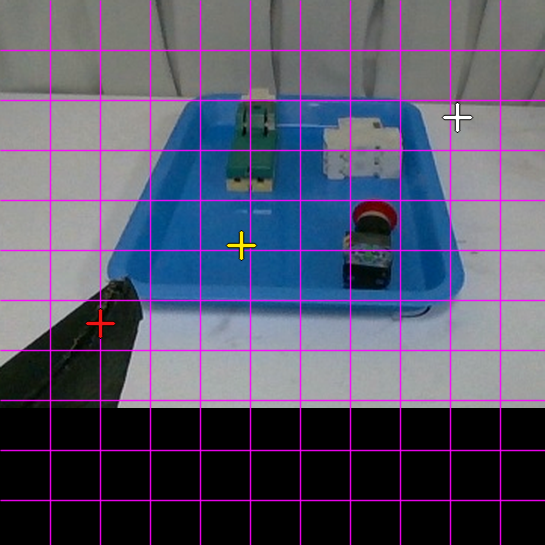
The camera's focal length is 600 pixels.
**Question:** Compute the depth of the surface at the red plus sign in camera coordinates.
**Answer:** 8.9 cm

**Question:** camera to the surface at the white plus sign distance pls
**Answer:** 70.3 cm

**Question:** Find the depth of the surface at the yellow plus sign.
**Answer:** 52.1 cm

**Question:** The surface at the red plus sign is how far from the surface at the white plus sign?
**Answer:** 67.2 cm

